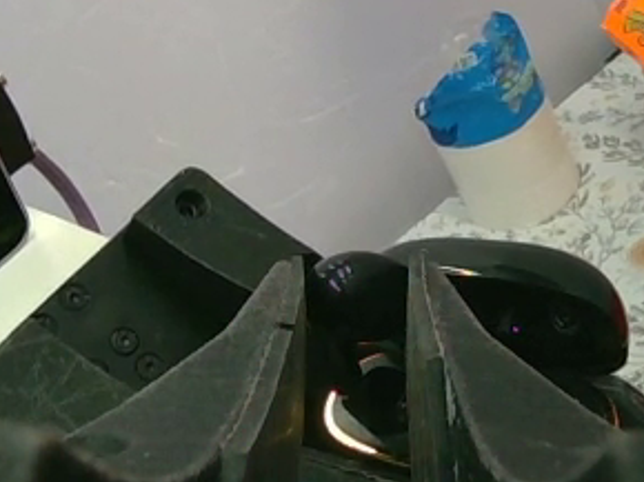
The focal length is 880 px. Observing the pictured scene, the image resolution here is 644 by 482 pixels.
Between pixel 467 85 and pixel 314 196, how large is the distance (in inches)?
8.73

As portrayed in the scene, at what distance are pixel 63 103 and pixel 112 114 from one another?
0.139 feet

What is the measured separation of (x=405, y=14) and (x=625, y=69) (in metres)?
0.253

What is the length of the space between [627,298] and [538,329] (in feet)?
1.861

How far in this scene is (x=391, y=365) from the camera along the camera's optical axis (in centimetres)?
16.3

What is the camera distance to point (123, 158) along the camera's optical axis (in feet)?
2.559

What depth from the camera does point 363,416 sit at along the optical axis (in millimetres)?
165

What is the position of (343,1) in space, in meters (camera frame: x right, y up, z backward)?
(0.020, 0.232, -0.829)

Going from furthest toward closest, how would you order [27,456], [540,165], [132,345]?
[540,165] > [132,345] > [27,456]

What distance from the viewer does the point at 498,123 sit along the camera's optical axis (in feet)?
2.419

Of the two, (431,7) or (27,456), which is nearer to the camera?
(27,456)

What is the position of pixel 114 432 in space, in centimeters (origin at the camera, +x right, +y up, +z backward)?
(-1.9, -1.7, -8.1)

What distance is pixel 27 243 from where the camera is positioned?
213 millimetres

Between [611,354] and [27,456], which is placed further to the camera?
[611,354]

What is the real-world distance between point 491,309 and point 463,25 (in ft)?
2.632

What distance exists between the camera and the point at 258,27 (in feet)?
2.618

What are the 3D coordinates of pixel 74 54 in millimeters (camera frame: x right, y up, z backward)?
(-207, 157, -732)

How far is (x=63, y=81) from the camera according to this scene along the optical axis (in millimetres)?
735

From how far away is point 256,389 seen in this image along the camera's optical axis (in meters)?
0.097

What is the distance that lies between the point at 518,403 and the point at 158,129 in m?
0.727

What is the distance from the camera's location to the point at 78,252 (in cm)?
21.4

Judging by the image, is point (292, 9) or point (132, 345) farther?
point (292, 9)

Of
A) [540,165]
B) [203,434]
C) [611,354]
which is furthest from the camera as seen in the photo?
[540,165]
